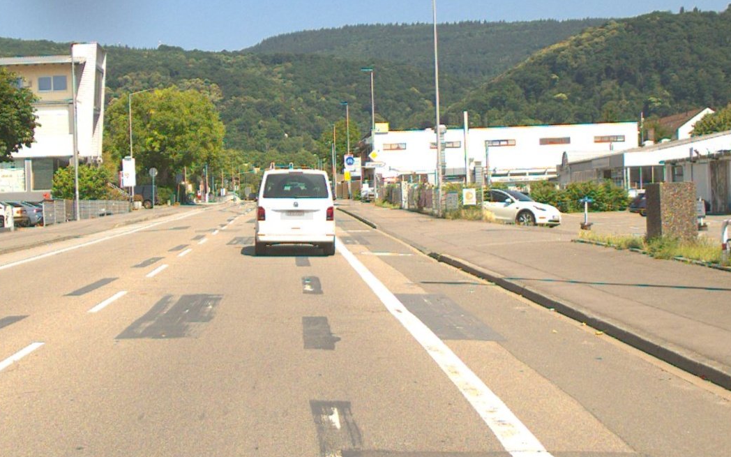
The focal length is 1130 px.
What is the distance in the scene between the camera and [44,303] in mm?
16159

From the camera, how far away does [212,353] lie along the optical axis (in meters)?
10.7

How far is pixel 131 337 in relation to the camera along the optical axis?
470 inches

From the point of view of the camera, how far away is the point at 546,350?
36.1 feet

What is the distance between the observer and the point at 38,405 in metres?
8.08

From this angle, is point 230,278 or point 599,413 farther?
point 230,278

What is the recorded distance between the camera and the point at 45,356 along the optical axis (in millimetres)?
10565

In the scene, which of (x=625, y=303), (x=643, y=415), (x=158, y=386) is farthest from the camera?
(x=625, y=303)

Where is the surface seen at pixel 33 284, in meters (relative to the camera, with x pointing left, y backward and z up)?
(6.00, -20.05, -0.97)

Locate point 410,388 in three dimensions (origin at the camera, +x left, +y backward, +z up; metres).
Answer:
(-0.34, -8.73, -1.17)

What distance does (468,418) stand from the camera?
25.5ft

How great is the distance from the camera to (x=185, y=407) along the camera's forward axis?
26.2 ft

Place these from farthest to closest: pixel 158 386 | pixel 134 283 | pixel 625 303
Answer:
pixel 134 283
pixel 625 303
pixel 158 386

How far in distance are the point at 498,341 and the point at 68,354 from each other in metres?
4.32

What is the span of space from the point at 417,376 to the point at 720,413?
244 centimetres

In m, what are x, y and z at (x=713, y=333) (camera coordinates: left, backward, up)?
(-3.32, -11.10, -0.95)

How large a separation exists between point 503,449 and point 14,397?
3.88 metres

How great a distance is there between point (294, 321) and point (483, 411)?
5775mm

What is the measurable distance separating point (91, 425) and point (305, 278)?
12374 mm

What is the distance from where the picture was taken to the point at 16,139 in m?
44.5

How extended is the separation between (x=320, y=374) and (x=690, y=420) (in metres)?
3.02

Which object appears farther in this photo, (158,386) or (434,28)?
(434,28)

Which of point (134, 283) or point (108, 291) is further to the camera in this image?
point (134, 283)
